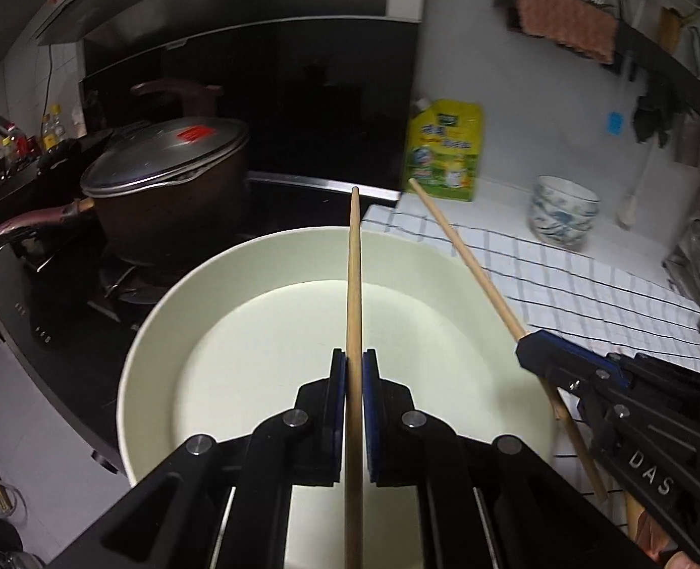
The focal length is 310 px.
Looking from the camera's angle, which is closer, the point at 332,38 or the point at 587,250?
the point at 332,38

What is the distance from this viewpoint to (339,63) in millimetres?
377

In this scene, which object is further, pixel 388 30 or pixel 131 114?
pixel 131 114

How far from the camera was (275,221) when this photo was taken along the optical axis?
1.443ft

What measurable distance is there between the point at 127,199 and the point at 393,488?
30.1 cm

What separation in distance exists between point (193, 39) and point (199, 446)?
0.627 meters

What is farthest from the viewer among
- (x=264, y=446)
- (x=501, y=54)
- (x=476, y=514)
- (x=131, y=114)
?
(x=131, y=114)

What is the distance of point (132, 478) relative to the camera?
109 mm

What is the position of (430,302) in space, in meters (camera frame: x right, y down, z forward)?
(0.077, 0.017, 0.289)

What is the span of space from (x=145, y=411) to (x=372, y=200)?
441 mm

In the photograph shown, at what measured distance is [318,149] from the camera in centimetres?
48.6

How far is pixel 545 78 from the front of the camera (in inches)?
13.85

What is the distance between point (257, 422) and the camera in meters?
0.201

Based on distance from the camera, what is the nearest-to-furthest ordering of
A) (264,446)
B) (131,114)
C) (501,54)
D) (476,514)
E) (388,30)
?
(476,514)
(264,446)
(388,30)
(501,54)
(131,114)

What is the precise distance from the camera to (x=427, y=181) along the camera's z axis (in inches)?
19.91

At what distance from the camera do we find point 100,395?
215mm

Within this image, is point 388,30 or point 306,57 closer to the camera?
point 388,30

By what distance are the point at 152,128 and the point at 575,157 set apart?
0.646 meters

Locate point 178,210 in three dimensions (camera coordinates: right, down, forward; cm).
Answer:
(-14.9, -6.3, 23.3)

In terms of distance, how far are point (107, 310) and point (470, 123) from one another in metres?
0.607

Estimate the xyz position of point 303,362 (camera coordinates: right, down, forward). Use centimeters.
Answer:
(-3.7, 6.3, 24.1)

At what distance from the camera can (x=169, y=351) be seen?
208mm

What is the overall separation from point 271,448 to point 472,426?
0.191 meters
